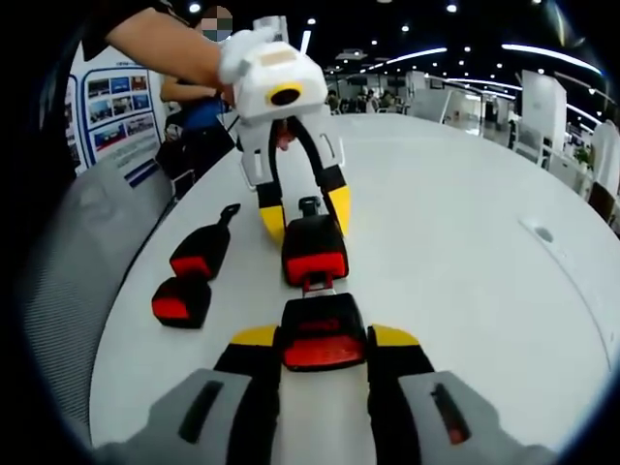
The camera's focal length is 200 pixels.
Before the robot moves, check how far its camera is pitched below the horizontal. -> ~37°
